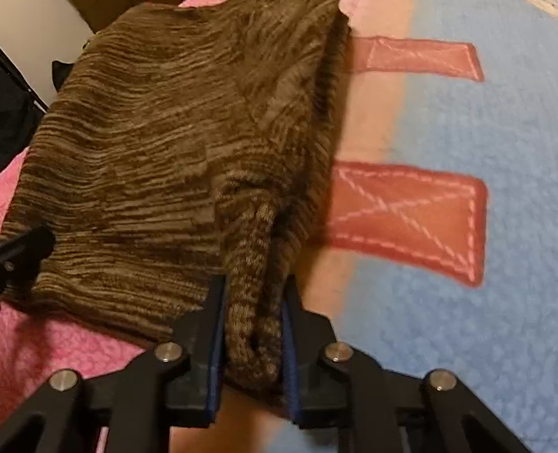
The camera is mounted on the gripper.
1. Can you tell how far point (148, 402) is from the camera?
That's 6.0 cm.
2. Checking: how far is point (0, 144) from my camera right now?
Around 110.7 cm.
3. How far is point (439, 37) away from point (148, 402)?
I get 22.7 cm.
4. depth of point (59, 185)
It's roughly 16.6 cm from the lens.
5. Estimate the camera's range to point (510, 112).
Depth: 12.8 cm.
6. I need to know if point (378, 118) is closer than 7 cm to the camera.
no
